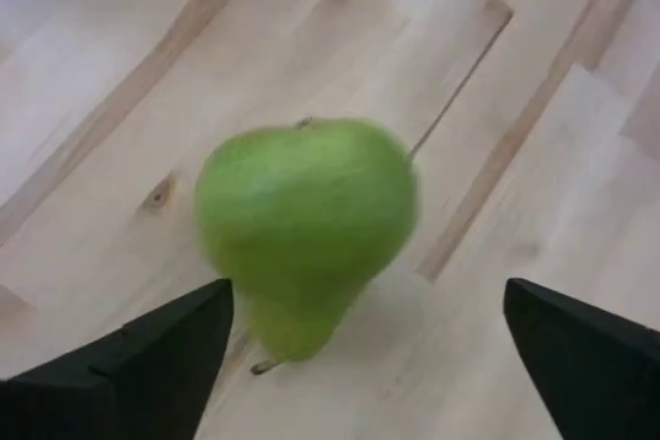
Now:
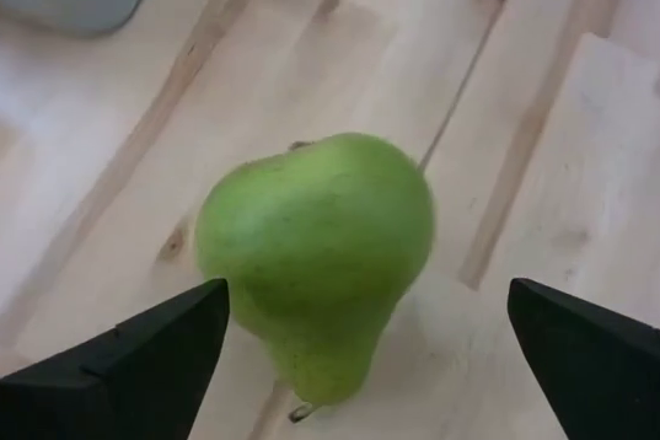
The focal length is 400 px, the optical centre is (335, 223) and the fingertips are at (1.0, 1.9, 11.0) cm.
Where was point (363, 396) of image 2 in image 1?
[322, 358]
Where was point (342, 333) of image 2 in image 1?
[314, 305]
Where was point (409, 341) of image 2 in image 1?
[366, 317]
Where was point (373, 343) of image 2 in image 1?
[337, 317]
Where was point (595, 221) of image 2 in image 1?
[546, 239]
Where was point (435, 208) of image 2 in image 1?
[420, 204]
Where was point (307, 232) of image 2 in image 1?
[307, 208]
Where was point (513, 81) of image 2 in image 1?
[503, 96]
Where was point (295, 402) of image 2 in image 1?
[260, 354]
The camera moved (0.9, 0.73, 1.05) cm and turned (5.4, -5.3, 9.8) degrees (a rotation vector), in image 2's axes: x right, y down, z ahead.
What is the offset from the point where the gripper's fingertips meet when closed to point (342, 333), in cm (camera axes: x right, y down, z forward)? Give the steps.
Same point in image 1: (314, 305)
Lens distortion: small
Corrected for the turn = (314, 305) rotated by (-5.4, 5.3, -9.8) degrees = (369, 344)
Shift in x = 369 - 342 = 27 px
Pixels from centre = 369 - 335 = 34 px
Depth = (focal length × move right - pixels from centre × move ahead) / shift = (400 × 0.9 - 34 × 1.05) / 27 = (360 - 35.7) / 27 = 324.3 / 27 = 12.0 cm
Right of the camera = (x - centre x) × depth / focal length = (342 - 335) × 12.0 / 400 = 0.2 cm
Down from the camera = (y - centre y) × depth / focal length = (333 - 223) × 12.0 / 400 = 3.3 cm
From the fingertips = (right, down, depth) - fingertips = (0.2, 3.3, 12.0) - (1.0, 1.9, 11.0) = (-0.8, 1.4, 1.0) cm
Between the fingers? maybe
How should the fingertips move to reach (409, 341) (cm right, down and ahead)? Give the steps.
Same point in image 1: (366, 317)
Lens distortion: small
Corrected for the turn = (366, 317) rotated by (-5.4, 5.3, -9.8) degrees = (424, 349)
Shift in x = 424 - 409 = 15 px
Pixels from centre = 424 - 335 = 89 px
Depth = (focal length × move right - pixels from centre × move ahead) / shift = (400 × 0.9 - 89 × 1.05) / 15 = (360 - 93.45) / 15 = 266.55 / 15 = 17.8 cm
Right of the camera = (x - centre x) × depth / focal length = (409 - 335) × 17.8 / 400 = 3.3 cm
Down from the camera = (y - centre y) × depth / focal length = (341 - 223) × 17.8 / 400 = 5.3 cm
From the fingertips = (right, down, depth) - fingertips = (3.3, 5.3, 17.8) - (1.0, 1.9, 11.0) = (2.3, 3.4, 6.8) cm
Between the fingers? no
